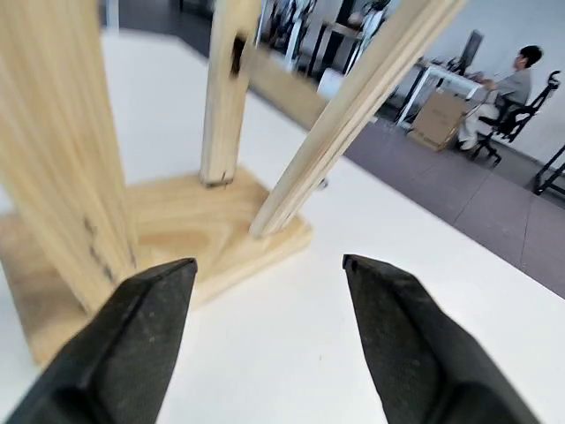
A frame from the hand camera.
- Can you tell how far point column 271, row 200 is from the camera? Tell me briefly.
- The camera sees point column 271, row 200 at a depth of 21.5 centimetres.
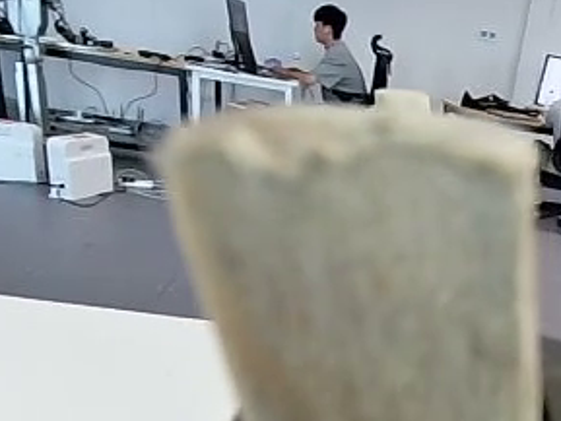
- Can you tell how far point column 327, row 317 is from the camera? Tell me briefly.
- The camera sees point column 327, row 317 at a depth of 5.4 centimetres.
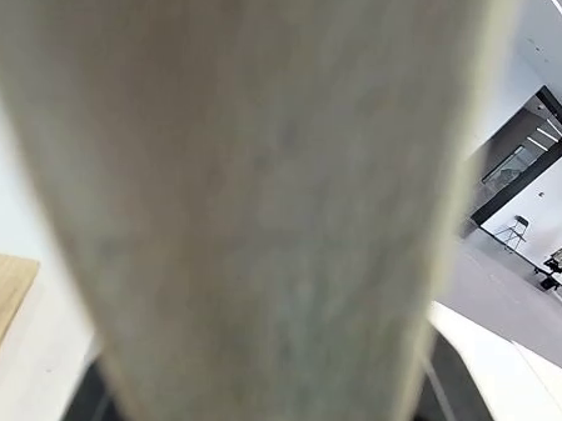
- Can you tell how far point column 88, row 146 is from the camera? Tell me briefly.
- The camera sees point column 88, row 146 at a depth of 4.2 centimetres.
